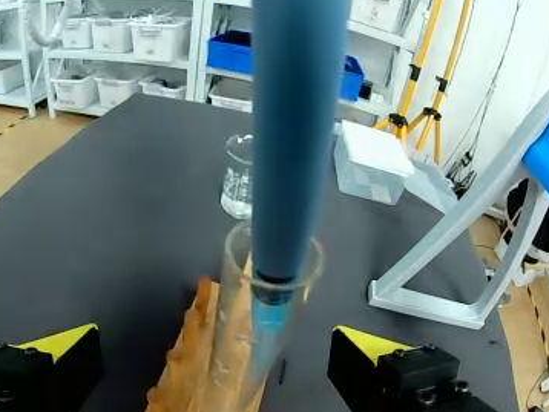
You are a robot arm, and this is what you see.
camera range to the surface at <394, 339> ... 294 millimetres
camera range to the surface at <316, 386> ... 241 millimetres
camera range to the surface at <123, 196> ... 371 millimetres
camera range to the surface at <72, 230> ... 309 millimetres
camera range to the surface at <118, 392> ... 196 millimetres
camera range to the surface at <425, 34> ... 1315 millimetres
